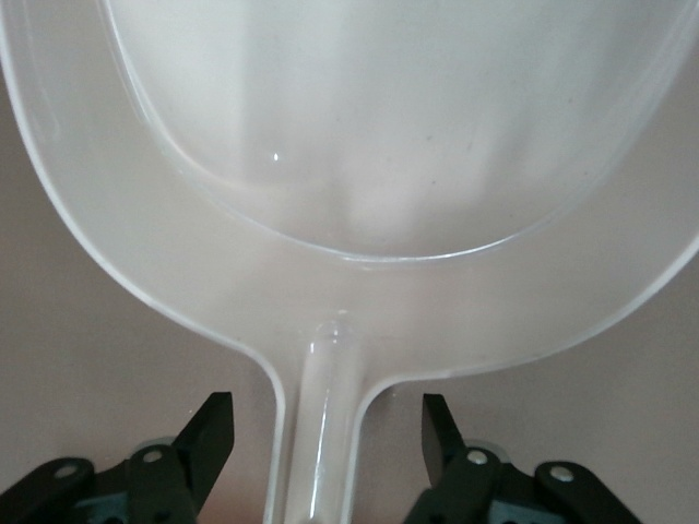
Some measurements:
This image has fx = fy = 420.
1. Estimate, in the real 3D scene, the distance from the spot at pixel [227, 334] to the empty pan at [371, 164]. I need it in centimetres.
About 8.5 cm, straight-line.
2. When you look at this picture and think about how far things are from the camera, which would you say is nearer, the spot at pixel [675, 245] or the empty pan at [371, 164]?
The closer one is the spot at pixel [675, 245].
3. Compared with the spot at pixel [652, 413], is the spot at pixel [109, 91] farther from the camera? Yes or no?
no
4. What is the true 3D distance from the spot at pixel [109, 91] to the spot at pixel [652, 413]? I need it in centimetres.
Roughly 27.4 cm.
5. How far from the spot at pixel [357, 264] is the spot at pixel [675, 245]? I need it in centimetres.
~10.9 cm
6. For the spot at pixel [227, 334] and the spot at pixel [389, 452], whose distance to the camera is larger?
I'd go with the spot at pixel [389, 452].
